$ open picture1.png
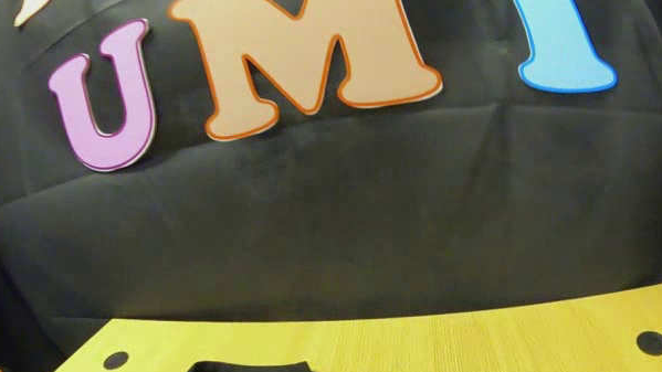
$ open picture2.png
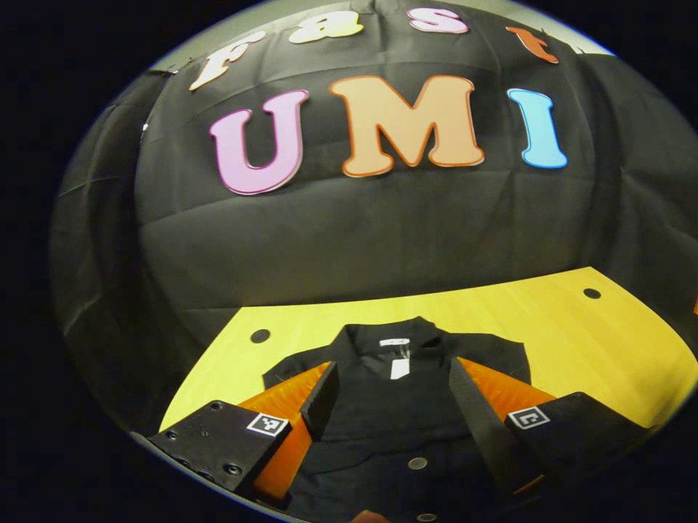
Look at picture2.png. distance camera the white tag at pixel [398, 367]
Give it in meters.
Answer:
0.313
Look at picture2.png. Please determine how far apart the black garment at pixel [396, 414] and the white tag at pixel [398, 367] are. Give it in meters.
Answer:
0.098
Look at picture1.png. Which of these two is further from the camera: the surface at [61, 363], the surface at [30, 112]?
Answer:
surface at [61, 363]
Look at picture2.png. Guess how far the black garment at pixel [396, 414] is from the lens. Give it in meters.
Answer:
0.224
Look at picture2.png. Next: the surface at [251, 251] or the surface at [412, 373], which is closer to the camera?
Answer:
surface at [412, 373]
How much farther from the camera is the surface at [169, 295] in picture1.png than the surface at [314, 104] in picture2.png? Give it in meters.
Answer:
0.245
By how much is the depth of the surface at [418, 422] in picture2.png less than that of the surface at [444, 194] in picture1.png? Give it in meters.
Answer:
0.309
